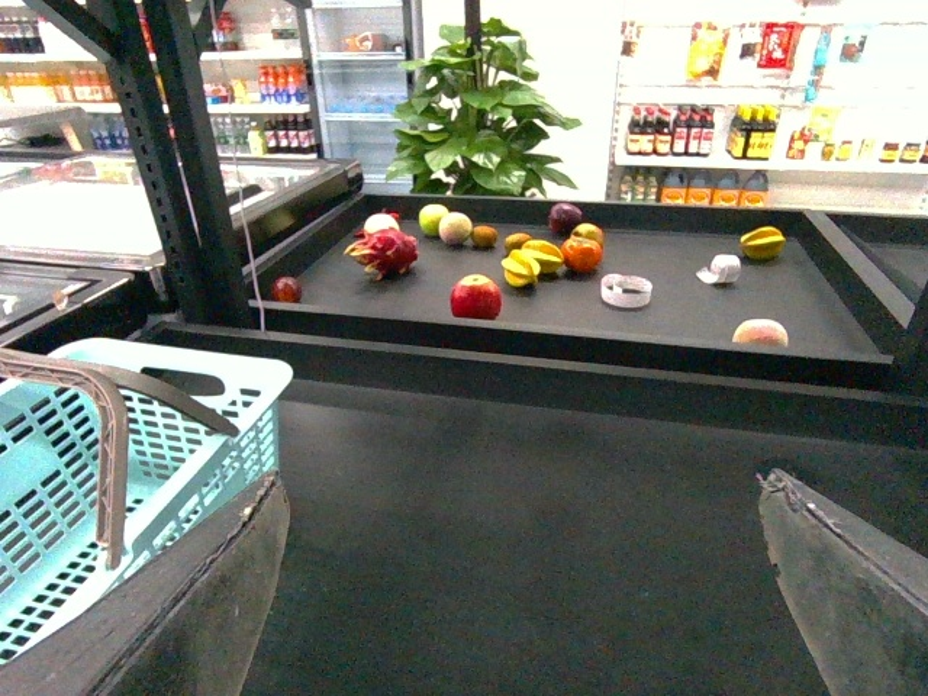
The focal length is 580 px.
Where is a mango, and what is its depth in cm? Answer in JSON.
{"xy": [761, 331], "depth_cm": 87.6}
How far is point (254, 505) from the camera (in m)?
0.087
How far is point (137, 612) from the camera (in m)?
0.066
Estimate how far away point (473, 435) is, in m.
0.759
